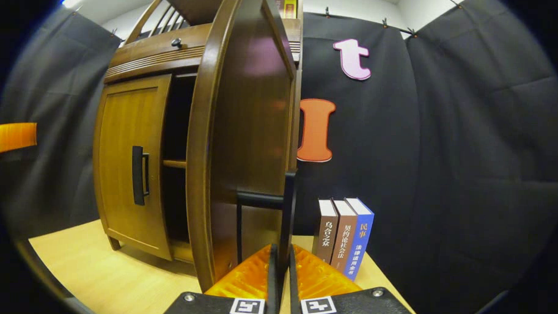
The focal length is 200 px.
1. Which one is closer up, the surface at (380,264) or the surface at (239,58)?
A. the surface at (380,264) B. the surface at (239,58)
B
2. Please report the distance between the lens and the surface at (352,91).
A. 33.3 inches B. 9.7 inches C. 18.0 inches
A
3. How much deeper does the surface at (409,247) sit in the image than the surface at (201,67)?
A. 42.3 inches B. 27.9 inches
B
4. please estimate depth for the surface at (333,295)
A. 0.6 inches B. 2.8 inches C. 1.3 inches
B
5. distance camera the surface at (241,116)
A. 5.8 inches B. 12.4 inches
A
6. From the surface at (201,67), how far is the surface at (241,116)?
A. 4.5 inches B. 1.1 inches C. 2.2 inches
C
